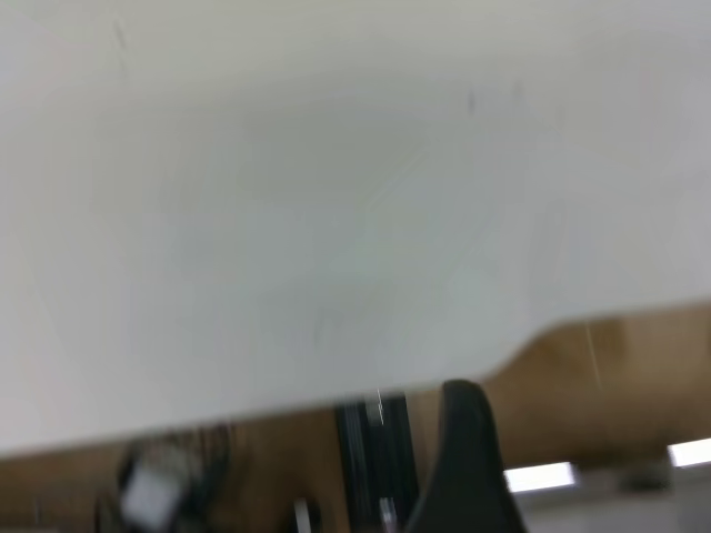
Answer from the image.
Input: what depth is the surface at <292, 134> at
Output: Its depth is about 40.8 cm.
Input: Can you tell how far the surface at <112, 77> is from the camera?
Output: Maybe 40.9 cm.
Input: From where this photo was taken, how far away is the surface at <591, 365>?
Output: I'd estimate 113.9 cm.
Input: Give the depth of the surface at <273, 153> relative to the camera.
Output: Looks like 40.6 cm.
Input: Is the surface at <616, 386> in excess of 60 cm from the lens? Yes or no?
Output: yes
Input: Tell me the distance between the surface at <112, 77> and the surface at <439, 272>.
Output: 22.6 cm
